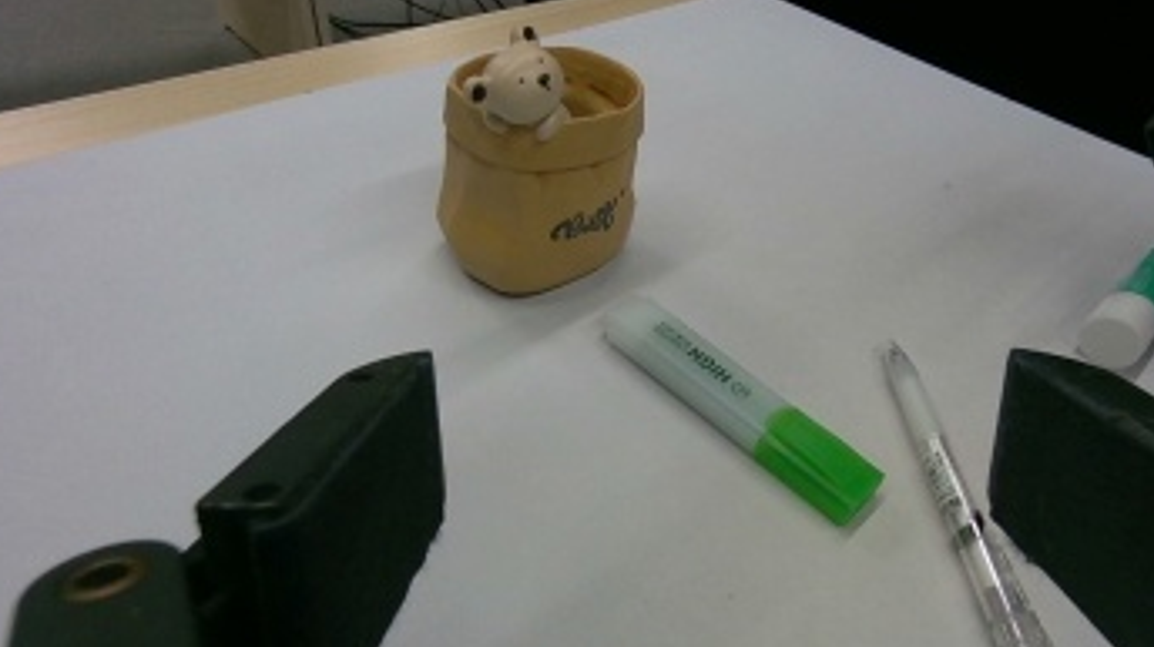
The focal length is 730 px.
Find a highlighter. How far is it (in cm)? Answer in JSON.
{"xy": [806, 457], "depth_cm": 24.8}
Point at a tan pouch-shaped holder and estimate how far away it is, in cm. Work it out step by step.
Location: (535, 196)
Opposite edges: (447, 164), (631, 177)
Apparent size = sqrt((631 - 447)**2 + (177 - 164)**2) = 184 px
Real size ~ 7.3 cm
Depth = focal length * real size / apparent size = 730 * 7.3 / 184 = 29.0 cm
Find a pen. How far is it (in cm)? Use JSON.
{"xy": [1018, 635], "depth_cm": 21.7}
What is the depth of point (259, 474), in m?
0.068
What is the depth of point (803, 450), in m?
0.250
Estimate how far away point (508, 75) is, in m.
0.241
